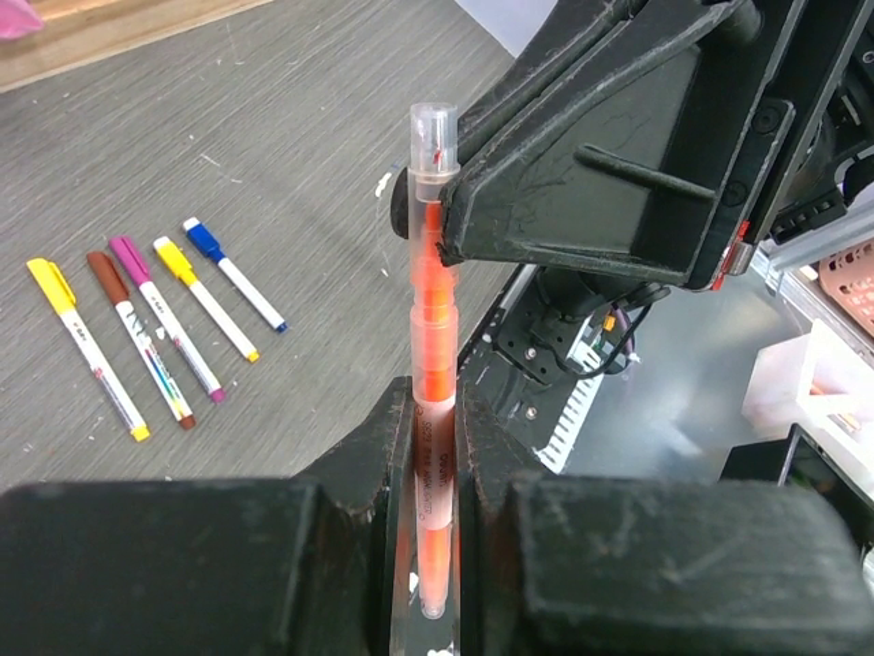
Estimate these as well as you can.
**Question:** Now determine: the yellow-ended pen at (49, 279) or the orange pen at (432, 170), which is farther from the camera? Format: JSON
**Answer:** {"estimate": "yellow-ended pen"}

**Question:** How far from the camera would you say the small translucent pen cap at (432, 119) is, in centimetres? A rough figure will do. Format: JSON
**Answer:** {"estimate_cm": 9}

